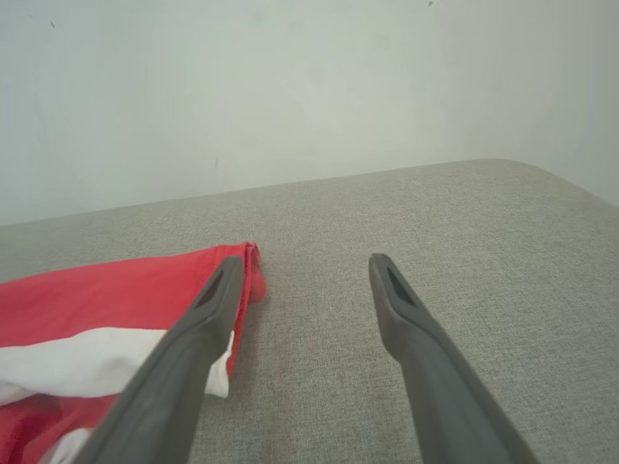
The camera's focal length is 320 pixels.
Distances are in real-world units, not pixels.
Point (x=263, y=103) and point (x=427, y=115) are 0.30 m apart.
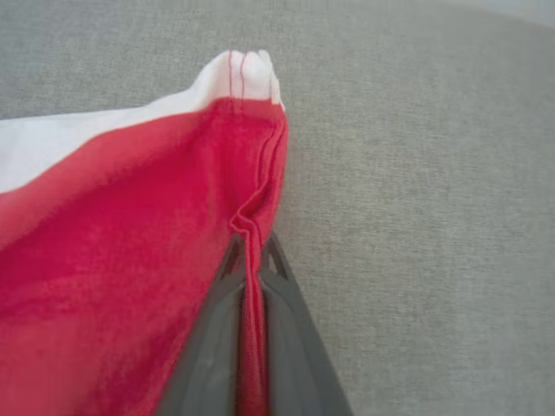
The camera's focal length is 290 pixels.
Point (x=438, y=257) and point (x=454, y=28) are 0.16 m apart.
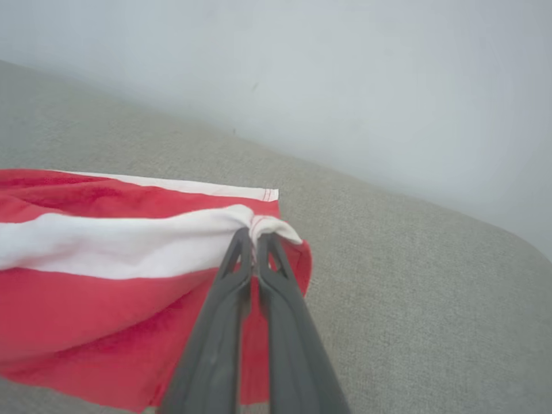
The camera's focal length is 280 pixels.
Point (x=244, y=85) and point (x=367, y=388) are 0.48 m apart.
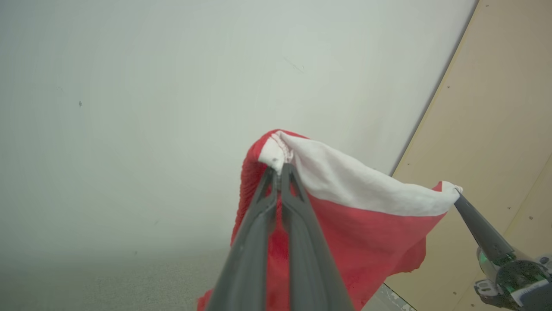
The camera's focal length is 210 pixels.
Point (x=502, y=283) and point (x=406, y=232) are 0.16 m apart.
